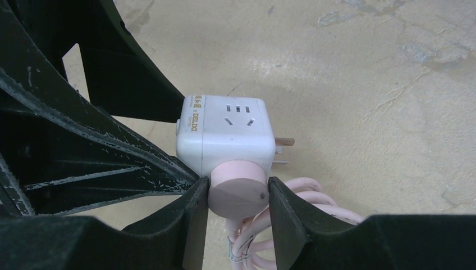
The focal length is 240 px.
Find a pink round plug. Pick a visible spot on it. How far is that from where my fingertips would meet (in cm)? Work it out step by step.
Where the fingertips would meet: pixel (239, 181), depth: about 14.8 cm
Pink round plug: pixel (238, 194), depth: about 13.6 cm
Forward = object depth - fingertip depth = 13.6 - 14.8 = -1.2 cm
Right of the fingertips: about 0.0 cm
Down from the fingertips: about 0.5 cm
Straight-line distance = sqrt(forward^2 + right^2 + down^2) = sqrt((-1.2)^2 + 0.0^2 + 0.5^2) = 1.3 cm
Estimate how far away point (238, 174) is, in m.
0.133
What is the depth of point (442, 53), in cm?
18.9
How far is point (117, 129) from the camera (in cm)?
10.9
